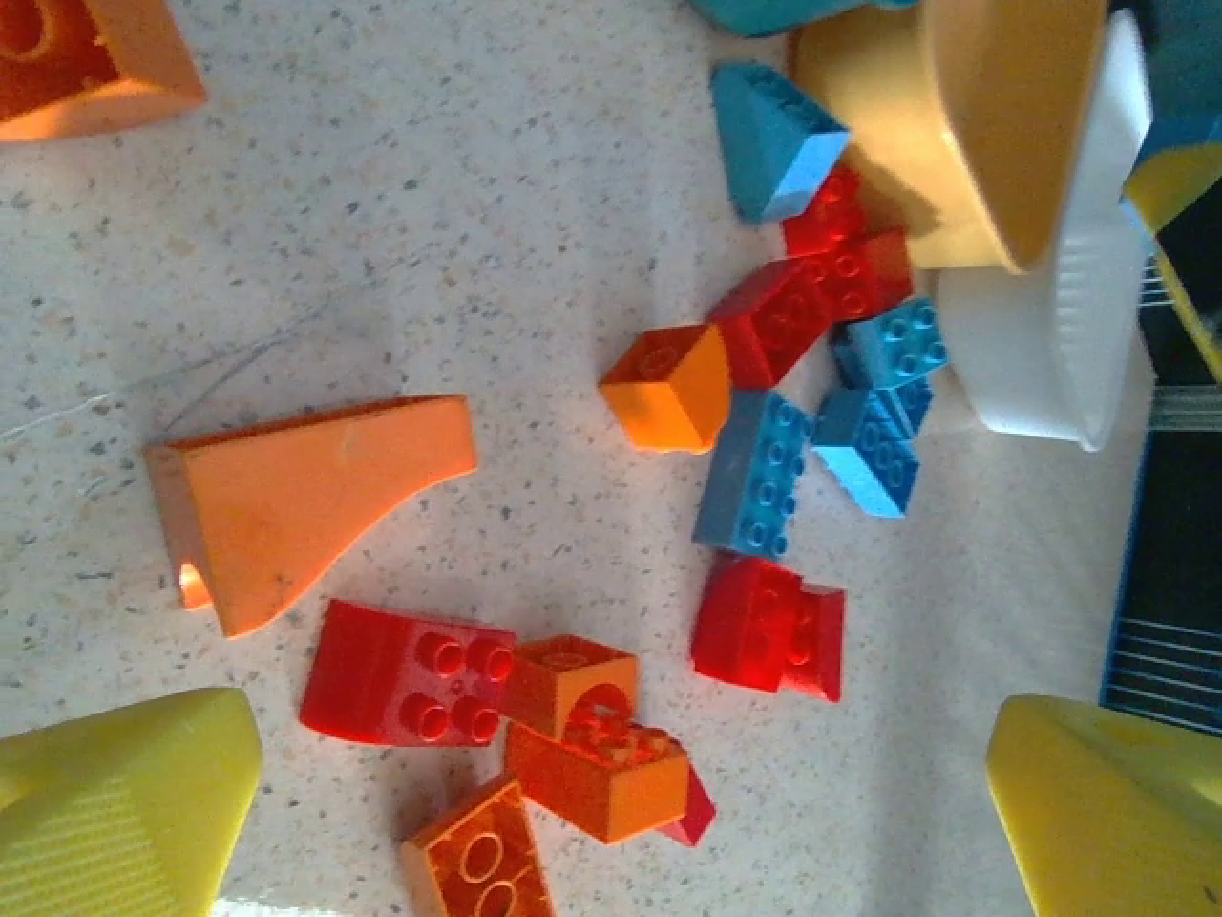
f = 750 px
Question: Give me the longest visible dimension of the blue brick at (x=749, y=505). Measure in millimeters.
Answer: I'd put the blue brick at (x=749, y=505) at 62 millimetres.

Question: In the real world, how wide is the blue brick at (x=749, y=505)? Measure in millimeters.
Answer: 35 millimetres

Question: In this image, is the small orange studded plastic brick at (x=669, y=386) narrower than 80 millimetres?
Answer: yes

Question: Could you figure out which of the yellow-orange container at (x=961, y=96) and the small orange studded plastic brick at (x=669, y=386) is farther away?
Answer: That's the yellow-orange container.

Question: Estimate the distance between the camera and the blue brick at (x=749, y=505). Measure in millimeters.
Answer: Around 279 millimetres.

